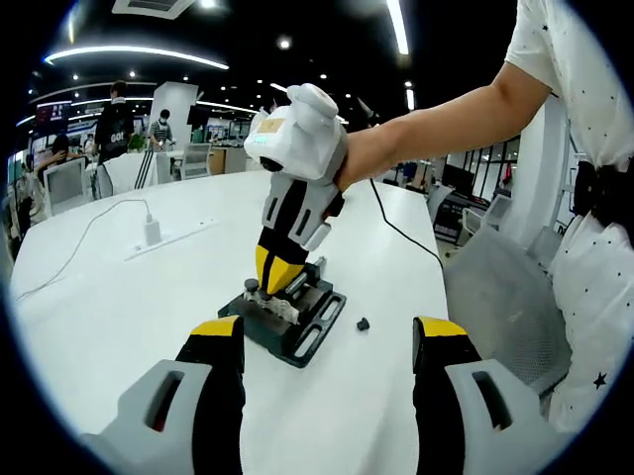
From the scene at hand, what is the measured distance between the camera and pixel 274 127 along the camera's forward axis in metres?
0.145

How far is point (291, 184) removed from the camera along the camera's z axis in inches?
8.30

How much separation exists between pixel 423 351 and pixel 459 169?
3713mm

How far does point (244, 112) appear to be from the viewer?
5363 millimetres

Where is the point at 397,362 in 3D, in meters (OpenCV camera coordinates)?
(0.094, 0.170, 0.219)

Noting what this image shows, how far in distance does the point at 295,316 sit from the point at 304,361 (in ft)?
0.185

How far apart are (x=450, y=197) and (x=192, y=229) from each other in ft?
9.844

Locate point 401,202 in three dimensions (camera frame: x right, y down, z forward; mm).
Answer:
(469, -175, 1215)

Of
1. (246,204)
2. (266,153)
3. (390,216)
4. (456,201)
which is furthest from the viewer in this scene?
(456,201)

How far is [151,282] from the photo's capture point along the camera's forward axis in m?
0.254

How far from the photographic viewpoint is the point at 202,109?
298.8 cm

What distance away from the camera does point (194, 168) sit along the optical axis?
2609mm

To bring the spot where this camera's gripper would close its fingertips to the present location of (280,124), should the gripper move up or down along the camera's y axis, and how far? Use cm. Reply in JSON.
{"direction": "up", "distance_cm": 14.0}

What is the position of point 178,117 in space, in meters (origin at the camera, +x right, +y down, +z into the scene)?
(-3.930, -3.057, 3.981)

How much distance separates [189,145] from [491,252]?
337.2cm

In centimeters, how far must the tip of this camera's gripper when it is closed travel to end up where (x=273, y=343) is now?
12.6

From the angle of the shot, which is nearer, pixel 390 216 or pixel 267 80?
pixel 390 216

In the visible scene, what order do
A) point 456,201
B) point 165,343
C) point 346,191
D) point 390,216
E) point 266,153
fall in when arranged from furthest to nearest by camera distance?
1. point 456,201
2. point 346,191
3. point 390,216
4. point 165,343
5. point 266,153

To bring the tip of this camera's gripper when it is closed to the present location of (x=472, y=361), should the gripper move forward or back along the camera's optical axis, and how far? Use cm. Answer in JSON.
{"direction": "back", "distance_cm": 6.0}

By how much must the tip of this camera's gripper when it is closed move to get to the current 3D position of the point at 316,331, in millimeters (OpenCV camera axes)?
(-15, 76, 143)

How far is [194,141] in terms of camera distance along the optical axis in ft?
10.335

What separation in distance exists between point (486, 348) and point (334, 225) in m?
0.533

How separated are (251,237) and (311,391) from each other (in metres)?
0.382

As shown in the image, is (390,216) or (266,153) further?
(390,216)

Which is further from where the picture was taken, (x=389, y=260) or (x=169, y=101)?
(x=169, y=101)

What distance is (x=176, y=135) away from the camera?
13.561 feet

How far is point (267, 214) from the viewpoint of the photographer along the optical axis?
0.224m
